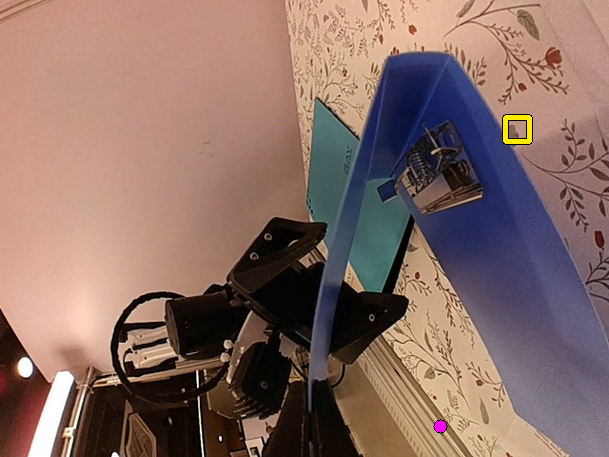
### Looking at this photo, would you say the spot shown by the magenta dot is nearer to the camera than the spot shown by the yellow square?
no

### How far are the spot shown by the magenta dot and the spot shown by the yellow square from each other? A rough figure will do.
around 0.34 m

